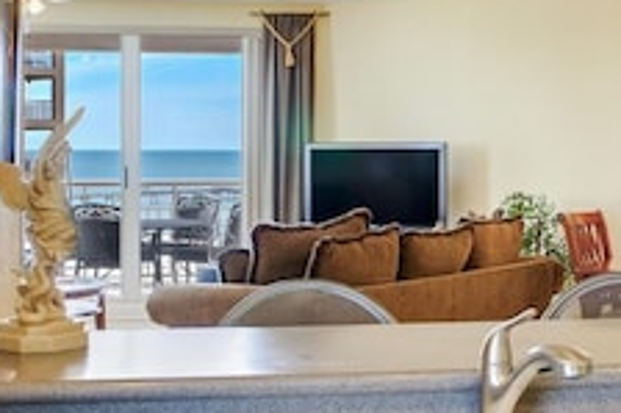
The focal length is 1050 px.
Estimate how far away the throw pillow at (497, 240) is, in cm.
474.2
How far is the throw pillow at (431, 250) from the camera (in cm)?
436.7
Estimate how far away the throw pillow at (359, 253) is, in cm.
413.3
